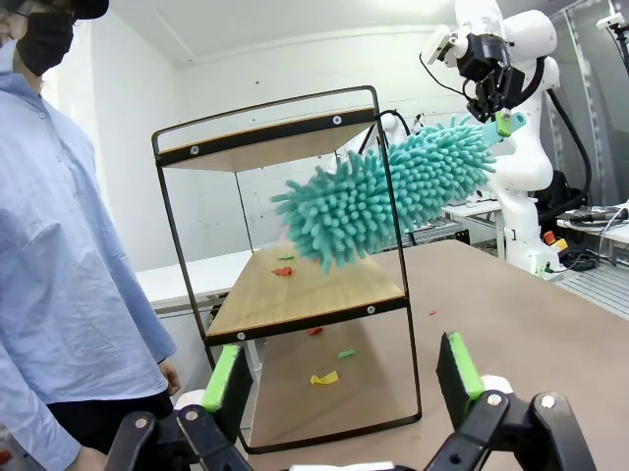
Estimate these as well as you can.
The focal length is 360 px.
### The spot at (613, 294) or the shelf seen at (295, 295): which one is nearer the camera?
The shelf seen at (295, 295) is closest.

### The spot at (183, 455) is it farther from camera than the spot at (445, 175)? Return a boolean.
False

### Can you measure the spot at (445, 175) to the spot at (181, 362)?
That's roughly 2.100 metres.

### Which of the spot at (181, 362) and the spot at (411, 183) is at the front, depth-wise?
The spot at (411, 183), I think.

### Is the spot at (12, 220) at a shallower depth than the spot at (85, 56)? Return a boolean.
True

### Measure the straight-line distance from the spot at (12, 220) to the shelf seen at (295, 295).
About 0.359 metres apart.

